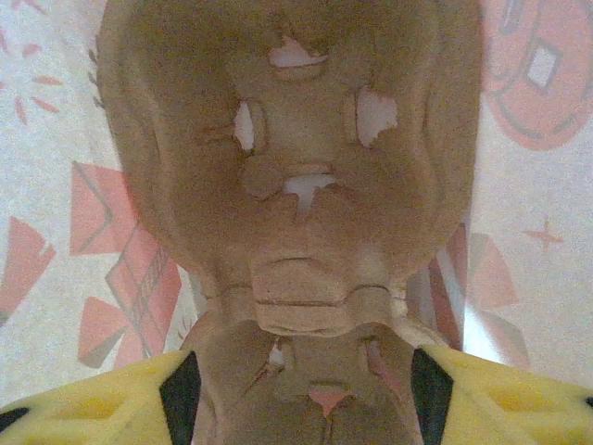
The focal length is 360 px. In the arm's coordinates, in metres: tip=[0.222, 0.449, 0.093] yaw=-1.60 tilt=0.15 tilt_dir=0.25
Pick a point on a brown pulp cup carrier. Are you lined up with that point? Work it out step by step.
Brown pulp cup carrier: at (296, 185)
Going straight down, the gripper lands at: (308, 308)
Offset right in the picture ≈ -0.005 m
Offset up in the picture ≈ 0.034 m
Picture right, in the arm's axes = (cos(yaw), sin(yaw)) = (cos(-1.60), sin(-1.60)) = (-0.029, -1.000)
Picture up, in the arm's axes = (-sin(yaw), cos(yaw)) = (1.000, -0.029)
Move = offset right × picture right + offset up × picture up = -0.005 × (-0.029, -1.000) + 0.034 × (1.000, -0.029) = (0.034, 0.004) m
Goal = tip + move = (0.222, 0.449) + (0.034, 0.004) = (0.256, 0.453) m
Distance to move = √(0.034² + 0.004²) = 0.034 m
Lined up (within 0.02 m)? 0.034 ≥ 0.02, so no
